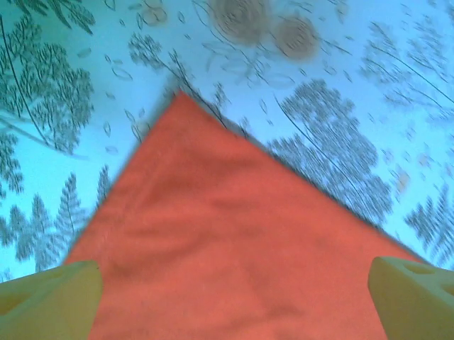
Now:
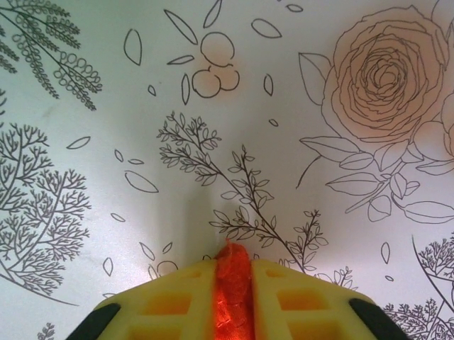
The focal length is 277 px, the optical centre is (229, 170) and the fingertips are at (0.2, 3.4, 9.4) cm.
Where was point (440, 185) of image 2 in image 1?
[280, 66]
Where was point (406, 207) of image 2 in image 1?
[266, 79]
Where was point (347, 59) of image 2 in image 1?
[216, 3]
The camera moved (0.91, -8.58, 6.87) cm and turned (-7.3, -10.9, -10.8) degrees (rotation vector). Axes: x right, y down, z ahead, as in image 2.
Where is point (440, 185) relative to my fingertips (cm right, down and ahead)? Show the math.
Match in image 1: (280, 66)
Lens distortion: small
Without the rotation = (280, 66) rotated by (7.3, 10.9, 10.8) degrees = (367, 34)
Parallax in y = 34 - 185 = -151 px
Pixels from centre = 34 - 170 = -136 px
Depth = (focal length · move down - pixels from centre · move ahead) / parallax = (277 · (-8.58) - (-136) · 6.87) / (-151) = (-2376.66 - (-934.32)) / (-151) = -1442.34 / (-151) = 9.6 cm
Right of the camera = (x - centre x) · depth / focal length = (440 - 229) · 9.6 / 277 = 7.3 cm
Down from the camera = (y - centre y) · depth / focal length = (185 - 170) · 9.6 / 277 = 0.5 cm
Offset = (right, down, depth) - fingertips = (7.3, 0.5, 9.6) - (0.2, 3.4, 9.4) = (7.1, -2.9, 0.2) cm
If I closed now, would that point be between the fingertips? no
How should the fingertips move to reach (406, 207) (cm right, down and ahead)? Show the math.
Match in image 1: (266, 79)
Lens distortion: small
Without the rotation = (266, 79) rotated by (7.3, 10.9, 10.8) degrees = (347, 47)
Parallax in y = 47 - 207 = -160 px
Pixels from centre = 47 - 170 = -123 px
Depth = (focal length · move down - pixels from centre · move ahead) / parallax = (277 · (-8.58) - (-123) · 6.87) / (-160) = (-2376.66 - (-845.01)) / (-160) = -1531.65 / (-160) = 9.6 cm
Right of the camera = (x - centre x) · depth / focal length = (406 - 229) · 9.6 / 277 = 6.1 cm
Down from the camera = (y - centre y) · depth / focal length = (207 - 170) · 9.6 / 277 = 1.3 cm
Offset = (right, down, depth) - fingertips = (6.1, 1.3, 9.6) - (0.2, 3.4, 9.4) = (5.9, -2.1, 0.2) cm
If I closed now, would that point be between the fingertips? no
